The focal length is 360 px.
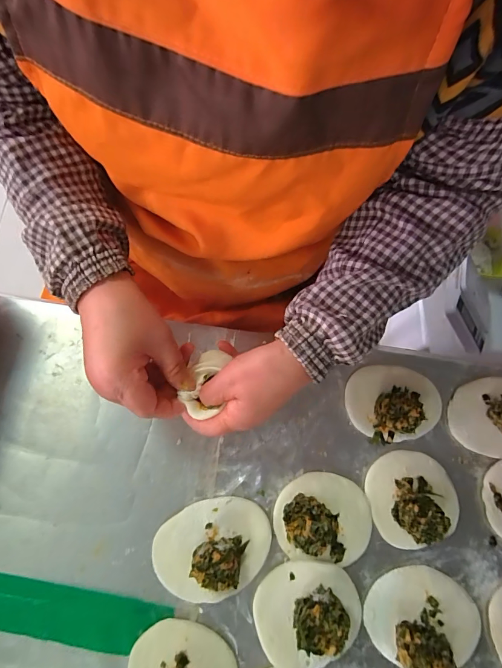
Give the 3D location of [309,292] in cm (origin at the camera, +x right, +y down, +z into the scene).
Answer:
(4.6, -3.3, 28.1)

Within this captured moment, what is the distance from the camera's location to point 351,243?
0.294 m

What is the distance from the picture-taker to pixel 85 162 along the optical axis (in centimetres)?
30.4

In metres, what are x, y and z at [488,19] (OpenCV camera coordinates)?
(0.106, -0.140, 0.159)

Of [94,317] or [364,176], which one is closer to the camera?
[364,176]

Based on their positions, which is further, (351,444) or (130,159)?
(351,444)

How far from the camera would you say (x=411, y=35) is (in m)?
0.153

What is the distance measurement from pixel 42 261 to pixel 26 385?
15.4 centimetres

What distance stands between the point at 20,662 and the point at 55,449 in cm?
17.9

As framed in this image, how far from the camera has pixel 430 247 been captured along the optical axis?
10.60 inches

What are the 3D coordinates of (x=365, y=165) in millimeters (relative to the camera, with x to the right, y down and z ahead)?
(70, -104, 219)

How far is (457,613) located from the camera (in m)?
0.326

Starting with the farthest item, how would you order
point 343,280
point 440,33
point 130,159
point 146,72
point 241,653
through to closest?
point 241,653 > point 343,280 > point 130,159 > point 146,72 > point 440,33

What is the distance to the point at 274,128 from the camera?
180mm

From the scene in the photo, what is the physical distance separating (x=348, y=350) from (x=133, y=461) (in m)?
0.242

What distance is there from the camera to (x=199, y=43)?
16.7 centimetres

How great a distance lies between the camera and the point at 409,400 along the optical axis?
353 mm

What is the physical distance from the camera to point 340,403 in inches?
14.90

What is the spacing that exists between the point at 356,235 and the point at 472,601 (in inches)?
13.95

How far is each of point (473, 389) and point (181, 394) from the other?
304mm

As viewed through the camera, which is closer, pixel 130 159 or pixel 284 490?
pixel 130 159

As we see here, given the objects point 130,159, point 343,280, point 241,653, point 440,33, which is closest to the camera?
point 440,33

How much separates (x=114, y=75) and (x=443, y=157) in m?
0.213
